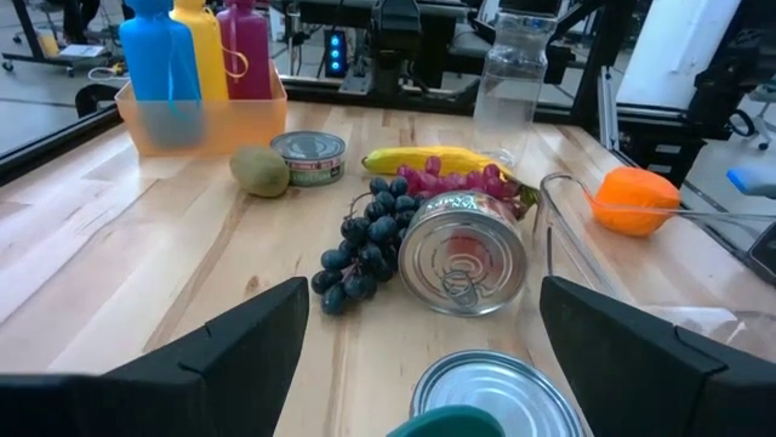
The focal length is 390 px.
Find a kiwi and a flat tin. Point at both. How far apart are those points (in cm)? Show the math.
Kiwi: at (262, 172), depth: about 38.0 cm
Flat tin: at (308, 157), depth: about 41.3 cm
Offset across the image: about 4.3 cm
Depth offset = 41.3 - 38.0 = 3.3 cm
Distance = sqrt(offset across the image^2 + depth offset^2) = sqrt(4.3^2 + 3.3^2) = 5.4 cm
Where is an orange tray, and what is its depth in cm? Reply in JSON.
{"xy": [199, 115], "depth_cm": 44.7}
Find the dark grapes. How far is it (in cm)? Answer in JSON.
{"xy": [363, 243], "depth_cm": 29.7}
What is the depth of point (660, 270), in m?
0.355
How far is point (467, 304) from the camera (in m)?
0.276
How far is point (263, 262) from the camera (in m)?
0.314
